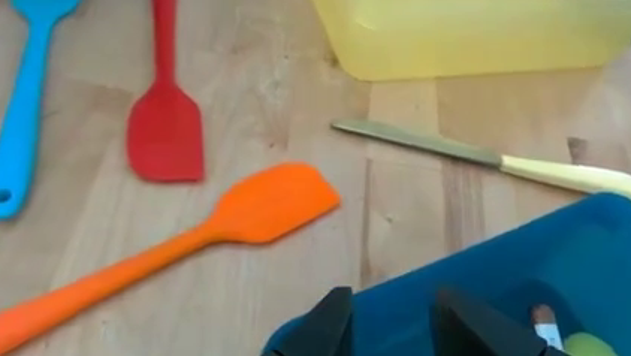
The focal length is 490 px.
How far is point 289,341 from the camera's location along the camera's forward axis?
76 millimetres

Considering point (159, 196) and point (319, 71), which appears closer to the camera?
point (159, 196)

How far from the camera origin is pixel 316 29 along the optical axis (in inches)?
13.89

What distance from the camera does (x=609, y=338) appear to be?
22.3cm

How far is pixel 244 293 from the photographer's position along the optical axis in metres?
0.228

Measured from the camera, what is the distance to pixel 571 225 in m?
0.217

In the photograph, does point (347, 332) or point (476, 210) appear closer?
point (347, 332)

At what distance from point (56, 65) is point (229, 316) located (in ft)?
0.606

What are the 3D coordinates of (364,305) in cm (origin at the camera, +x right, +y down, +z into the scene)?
(1.8, 4.8, 17.9)

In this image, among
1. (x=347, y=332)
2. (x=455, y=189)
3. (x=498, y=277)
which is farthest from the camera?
(x=455, y=189)

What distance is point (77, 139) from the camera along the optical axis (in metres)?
0.265

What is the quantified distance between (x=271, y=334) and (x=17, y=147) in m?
0.156

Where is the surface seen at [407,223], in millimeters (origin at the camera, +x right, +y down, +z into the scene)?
(51, 26, 266)

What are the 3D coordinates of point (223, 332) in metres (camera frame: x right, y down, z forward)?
(-0.041, 0.070, 0.215)

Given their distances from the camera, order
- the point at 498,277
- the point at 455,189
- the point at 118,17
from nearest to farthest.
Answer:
1. the point at 498,277
2. the point at 455,189
3. the point at 118,17

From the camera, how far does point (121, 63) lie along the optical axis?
302 millimetres

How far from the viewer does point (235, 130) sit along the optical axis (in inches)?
11.23

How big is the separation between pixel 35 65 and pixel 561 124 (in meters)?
0.335

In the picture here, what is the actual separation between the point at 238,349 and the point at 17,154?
145mm

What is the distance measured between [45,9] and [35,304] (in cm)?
19.6

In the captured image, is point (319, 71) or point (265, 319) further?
point (319, 71)

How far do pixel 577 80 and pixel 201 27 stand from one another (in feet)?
0.923

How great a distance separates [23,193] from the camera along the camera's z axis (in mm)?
235
